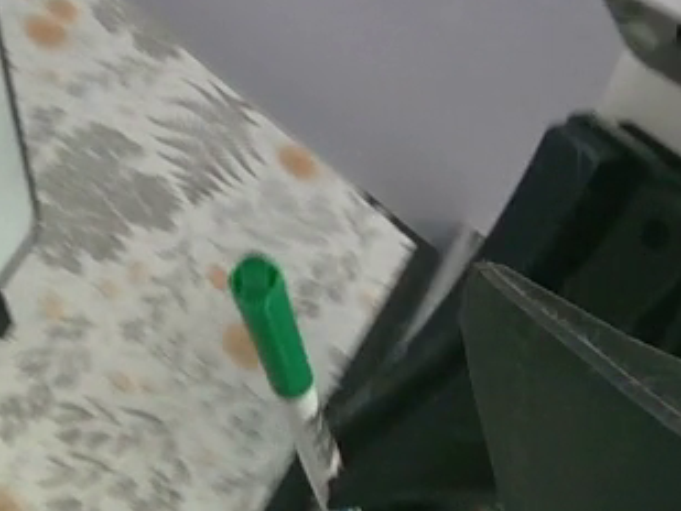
Between the spot at pixel (483, 67) and the spot at pixel (25, 73), which is at greater depth?

spot at pixel (483, 67)

What distance separates the spot at pixel (441, 269) from the camera? Report lengths in mm. Leave out the unit.

844

Give the depth of the spot at pixel (364, 408) relative to the camera. Report lengths in mm. Leave out the unit.

273

Along the viewing direction, how far away is the spot at pixel (596, 241)? Report lengths in mm. Leave out the unit.

275

How far off is the spot at pixel (122, 102) from whoever took this picture? Report lengths in mm. Leave out the unit.

731

